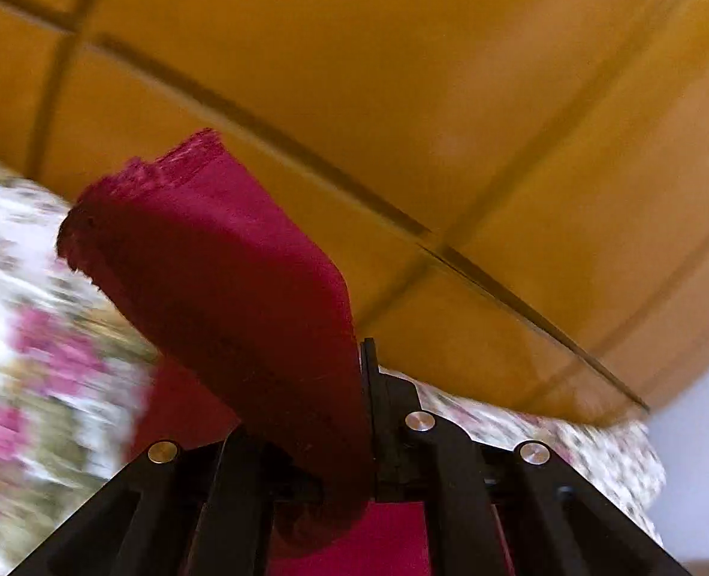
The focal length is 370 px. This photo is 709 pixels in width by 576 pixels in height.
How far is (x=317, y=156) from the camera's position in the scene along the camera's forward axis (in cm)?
30.0

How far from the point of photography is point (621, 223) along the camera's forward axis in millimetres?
366

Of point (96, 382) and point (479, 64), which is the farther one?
point (479, 64)

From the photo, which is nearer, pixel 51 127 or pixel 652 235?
pixel 51 127

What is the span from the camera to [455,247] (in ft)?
1.234

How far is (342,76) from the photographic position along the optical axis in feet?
0.838

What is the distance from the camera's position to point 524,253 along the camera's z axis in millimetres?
389

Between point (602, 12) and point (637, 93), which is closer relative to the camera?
point (602, 12)

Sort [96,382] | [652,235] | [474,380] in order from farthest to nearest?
[474,380], [652,235], [96,382]

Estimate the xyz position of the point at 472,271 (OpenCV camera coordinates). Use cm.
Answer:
(13.2, -1.7, 40.0)

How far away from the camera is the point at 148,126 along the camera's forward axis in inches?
10.36

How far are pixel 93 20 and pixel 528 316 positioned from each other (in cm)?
59.3

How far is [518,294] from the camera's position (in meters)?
0.432

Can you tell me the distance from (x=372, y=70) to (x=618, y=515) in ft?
0.982

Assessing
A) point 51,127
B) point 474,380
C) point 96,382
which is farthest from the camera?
point 474,380

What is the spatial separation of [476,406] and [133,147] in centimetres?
51.2

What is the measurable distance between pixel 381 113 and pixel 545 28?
0.169m

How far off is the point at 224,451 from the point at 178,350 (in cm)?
2.5

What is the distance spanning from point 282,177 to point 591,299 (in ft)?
1.460

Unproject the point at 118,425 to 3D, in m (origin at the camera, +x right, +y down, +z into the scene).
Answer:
(-0.145, 0.089, 0.184)

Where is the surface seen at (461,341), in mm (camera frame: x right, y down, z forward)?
(143, 74, 481)

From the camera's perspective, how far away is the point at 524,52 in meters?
0.241

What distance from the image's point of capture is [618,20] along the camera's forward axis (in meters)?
0.208
